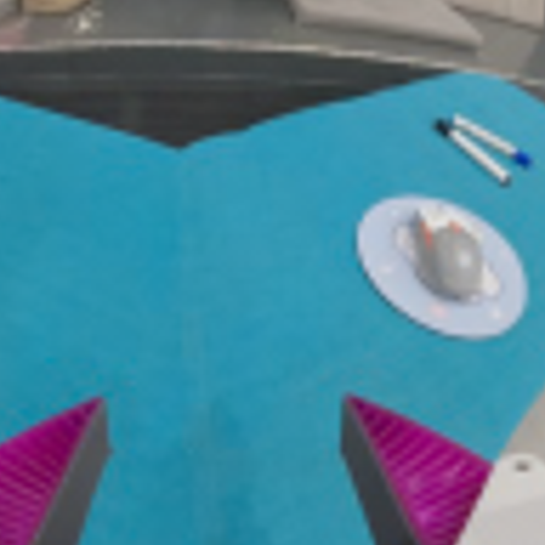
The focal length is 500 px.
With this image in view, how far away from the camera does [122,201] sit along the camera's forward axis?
19.86 inches

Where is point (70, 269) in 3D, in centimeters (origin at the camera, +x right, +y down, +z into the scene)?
(-18.5, 0.0, 43.4)

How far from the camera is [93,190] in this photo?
1.677 ft

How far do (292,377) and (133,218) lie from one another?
0.755 ft

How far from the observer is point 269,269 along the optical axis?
0.47 metres

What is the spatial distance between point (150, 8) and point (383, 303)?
81.9 cm

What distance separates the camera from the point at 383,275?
18.91 inches

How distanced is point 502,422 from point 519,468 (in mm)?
334

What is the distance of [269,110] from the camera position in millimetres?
922

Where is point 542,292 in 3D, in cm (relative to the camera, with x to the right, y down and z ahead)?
(31.1, 3.0, 51.2)

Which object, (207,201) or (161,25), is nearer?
(207,201)

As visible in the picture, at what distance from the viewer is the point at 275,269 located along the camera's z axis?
0.47 meters

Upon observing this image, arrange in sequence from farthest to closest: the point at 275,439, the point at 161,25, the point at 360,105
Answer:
1. the point at 161,25
2. the point at 360,105
3. the point at 275,439

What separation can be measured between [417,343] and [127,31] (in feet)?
2.46

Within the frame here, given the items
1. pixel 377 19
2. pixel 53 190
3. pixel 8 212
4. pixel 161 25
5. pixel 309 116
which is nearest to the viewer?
pixel 8 212

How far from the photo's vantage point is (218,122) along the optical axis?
922 mm

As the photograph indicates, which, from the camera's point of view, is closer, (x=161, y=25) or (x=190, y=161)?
(x=190, y=161)

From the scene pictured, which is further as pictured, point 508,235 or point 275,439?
point 508,235

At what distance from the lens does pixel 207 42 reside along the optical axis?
819 millimetres

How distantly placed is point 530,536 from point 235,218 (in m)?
0.46

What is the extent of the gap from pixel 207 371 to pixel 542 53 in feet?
4.23

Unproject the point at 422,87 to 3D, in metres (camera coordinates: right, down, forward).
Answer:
(0.273, -0.319, 0.811)

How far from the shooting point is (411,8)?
3.453 feet
